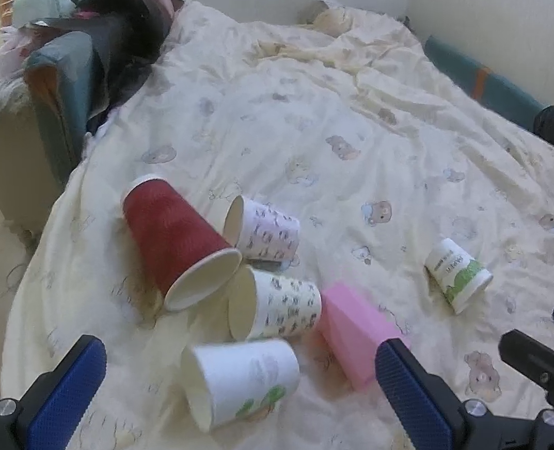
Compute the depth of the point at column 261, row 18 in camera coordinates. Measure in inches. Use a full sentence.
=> The camera is separated from the point at column 261, row 18 by 55 inches.
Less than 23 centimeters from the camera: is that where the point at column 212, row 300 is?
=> nope
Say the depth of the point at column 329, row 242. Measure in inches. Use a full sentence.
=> The distance between the lens and the point at column 329, row 242 is 16 inches.
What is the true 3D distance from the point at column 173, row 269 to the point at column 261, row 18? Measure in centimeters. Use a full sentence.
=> The estimated distance from the point at column 261, row 18 to the point at column 173, row 269 is 158 centimeters.
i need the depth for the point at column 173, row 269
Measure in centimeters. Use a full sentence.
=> In camera coordinates, the point at column 173, row 269 has a depth of 26 centimeters.
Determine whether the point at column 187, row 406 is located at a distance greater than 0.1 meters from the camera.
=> yep
